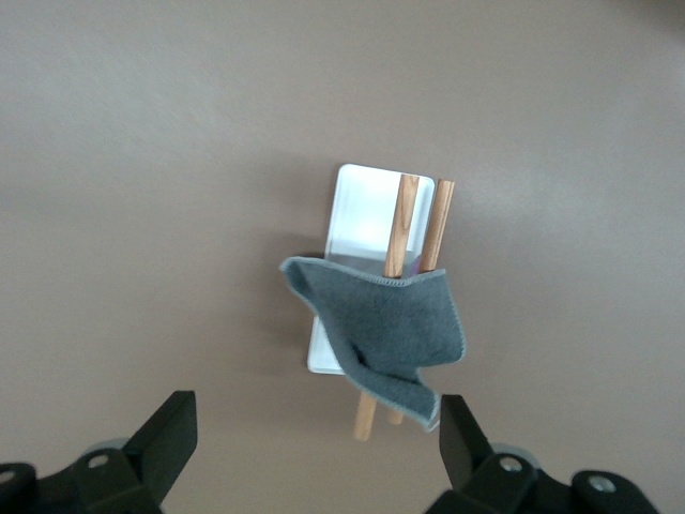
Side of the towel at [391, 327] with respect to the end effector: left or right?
right
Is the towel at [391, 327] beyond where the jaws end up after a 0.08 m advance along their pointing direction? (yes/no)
Yes
